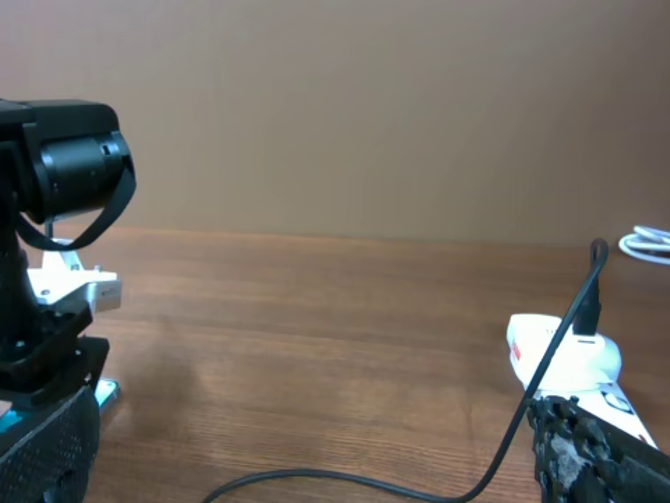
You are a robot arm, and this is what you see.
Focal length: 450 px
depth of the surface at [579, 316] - 34.1 cm
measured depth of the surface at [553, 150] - 57.0 cm
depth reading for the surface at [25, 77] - 59.1 cm
